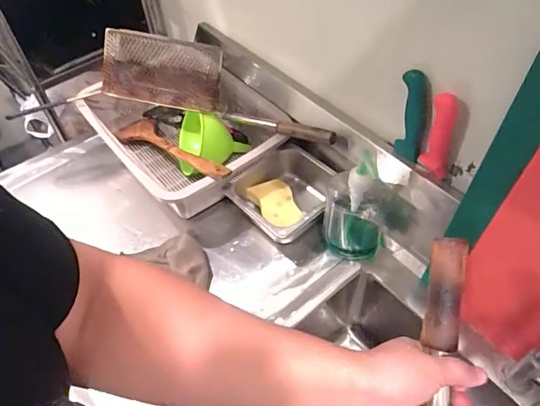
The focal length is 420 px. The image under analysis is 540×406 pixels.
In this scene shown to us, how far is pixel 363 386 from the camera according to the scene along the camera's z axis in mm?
347

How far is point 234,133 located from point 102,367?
595mm

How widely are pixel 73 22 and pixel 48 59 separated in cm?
14.6

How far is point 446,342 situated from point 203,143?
59.1 cm

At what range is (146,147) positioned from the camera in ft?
2.777

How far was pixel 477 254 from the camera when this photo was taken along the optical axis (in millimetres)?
538

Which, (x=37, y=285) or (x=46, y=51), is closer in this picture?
(x=37, y=285)

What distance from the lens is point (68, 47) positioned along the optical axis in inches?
42.02

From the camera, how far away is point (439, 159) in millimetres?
591

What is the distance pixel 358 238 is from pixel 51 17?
0.903 metres

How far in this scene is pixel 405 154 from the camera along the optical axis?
639 mm

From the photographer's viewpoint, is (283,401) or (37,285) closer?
(37,285)

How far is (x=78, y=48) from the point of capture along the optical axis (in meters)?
1.068

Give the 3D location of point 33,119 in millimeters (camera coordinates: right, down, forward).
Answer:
(-766, -270, 1361)

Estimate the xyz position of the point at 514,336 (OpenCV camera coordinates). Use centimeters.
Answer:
(32.1, 17.5, 54.2)

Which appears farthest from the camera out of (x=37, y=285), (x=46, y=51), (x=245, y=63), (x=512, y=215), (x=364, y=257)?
(x=46, y=51)

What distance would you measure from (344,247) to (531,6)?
40.0cm

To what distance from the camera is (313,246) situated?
71.3 centimetres

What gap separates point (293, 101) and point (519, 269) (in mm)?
464

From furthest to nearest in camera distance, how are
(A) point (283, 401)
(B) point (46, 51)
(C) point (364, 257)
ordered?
1. (B) point (46, 51)
2. (C) point (364, 257)
3. (A) point (283, 401)

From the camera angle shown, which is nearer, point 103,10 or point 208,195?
point 208,195

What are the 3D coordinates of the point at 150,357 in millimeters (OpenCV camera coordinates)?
(-90, 116, 314)

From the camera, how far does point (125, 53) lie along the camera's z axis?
0.702m
